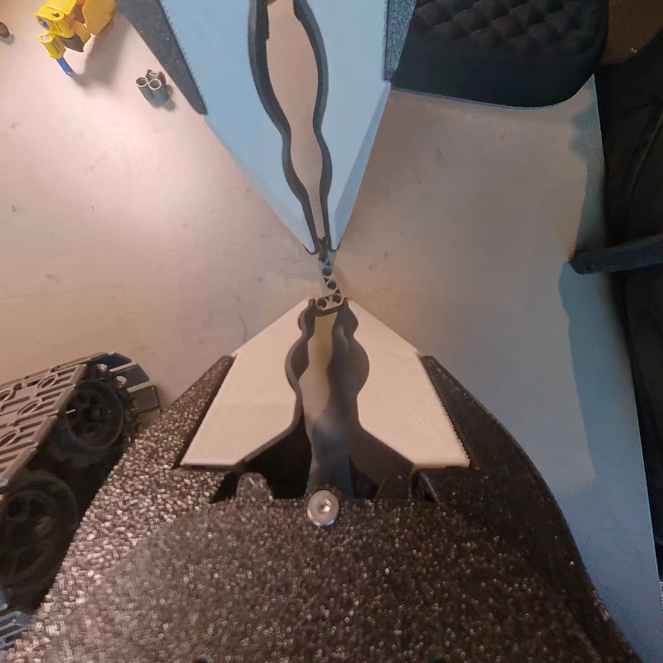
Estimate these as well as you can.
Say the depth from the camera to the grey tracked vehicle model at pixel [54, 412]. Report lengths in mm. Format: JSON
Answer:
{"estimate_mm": 89}
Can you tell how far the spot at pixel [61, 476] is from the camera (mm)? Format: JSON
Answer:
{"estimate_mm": 104}
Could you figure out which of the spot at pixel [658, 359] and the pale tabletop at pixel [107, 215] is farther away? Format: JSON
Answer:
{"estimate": "pale tabletop at pixel [107, 215]"}
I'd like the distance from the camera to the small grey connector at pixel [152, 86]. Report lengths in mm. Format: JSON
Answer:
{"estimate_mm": 165}
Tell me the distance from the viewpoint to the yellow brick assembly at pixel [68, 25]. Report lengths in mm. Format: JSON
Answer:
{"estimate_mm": 156}
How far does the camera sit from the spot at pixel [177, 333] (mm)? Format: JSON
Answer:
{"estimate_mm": 150}
